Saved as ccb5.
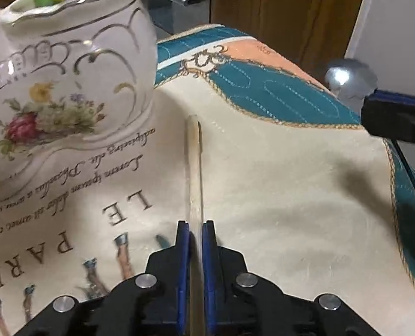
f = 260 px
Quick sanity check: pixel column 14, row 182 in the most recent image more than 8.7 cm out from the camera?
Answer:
yes
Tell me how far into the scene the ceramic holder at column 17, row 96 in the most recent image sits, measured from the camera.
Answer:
9.9 cm
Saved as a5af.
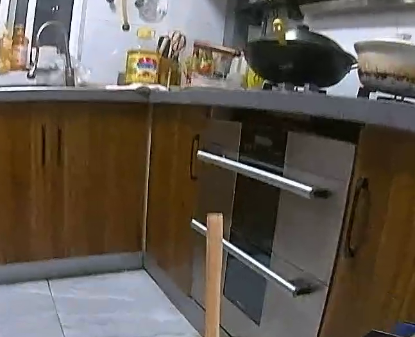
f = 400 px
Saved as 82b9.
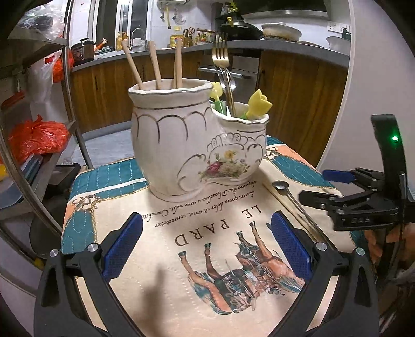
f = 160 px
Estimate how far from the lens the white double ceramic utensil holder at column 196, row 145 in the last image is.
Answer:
14.3 cm
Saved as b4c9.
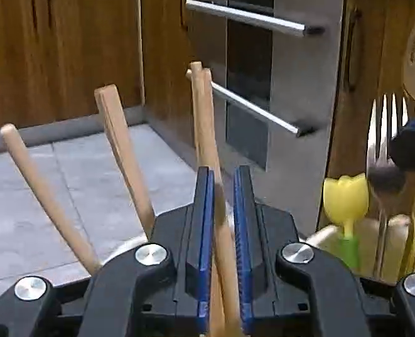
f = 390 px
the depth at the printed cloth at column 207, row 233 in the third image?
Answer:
16.0 cm
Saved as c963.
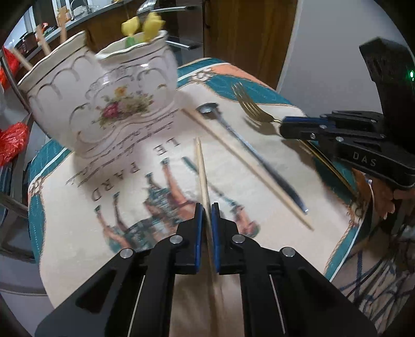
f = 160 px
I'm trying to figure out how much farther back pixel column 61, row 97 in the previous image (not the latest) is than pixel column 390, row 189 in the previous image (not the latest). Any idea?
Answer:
131.0 cm
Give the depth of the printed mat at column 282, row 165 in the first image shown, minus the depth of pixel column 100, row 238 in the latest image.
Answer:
4.3 cm
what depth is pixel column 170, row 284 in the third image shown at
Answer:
11.4 cm
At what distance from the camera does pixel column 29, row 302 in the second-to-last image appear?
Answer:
7.0 cm
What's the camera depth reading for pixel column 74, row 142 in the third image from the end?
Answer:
119.4 cm
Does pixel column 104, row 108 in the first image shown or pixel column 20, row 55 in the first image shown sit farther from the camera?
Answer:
pixel column 104, row 108 in the first image shown
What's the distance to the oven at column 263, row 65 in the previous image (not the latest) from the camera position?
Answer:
85.3 cm
